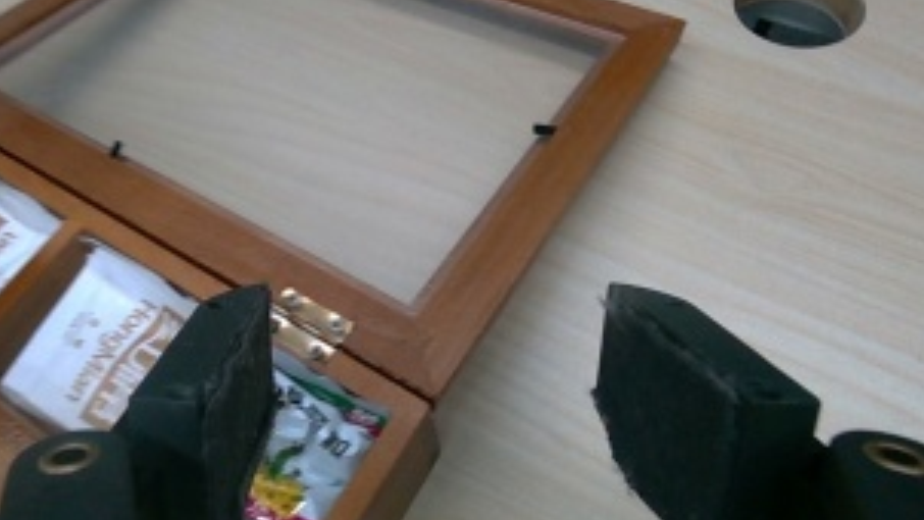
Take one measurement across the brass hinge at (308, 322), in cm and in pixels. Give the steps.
True size ≈ 1.5 cm
Edge pixels: (294, 350), (319, 304)
Size in the image = √((319 − 294)² + (350 − 304)²) = 52 px
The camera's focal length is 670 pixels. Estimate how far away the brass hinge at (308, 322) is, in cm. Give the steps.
Depth = focal length × true size / size in the image = 670 × 1.5 / 52 = 19.3 cm
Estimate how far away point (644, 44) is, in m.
0.254
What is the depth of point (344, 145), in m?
0.277
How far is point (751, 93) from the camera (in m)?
0.261
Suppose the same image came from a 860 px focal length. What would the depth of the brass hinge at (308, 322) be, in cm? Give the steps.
Depth = focal length × true size / size in the image = 860 × 1.5 / 52 = 24.8 cm
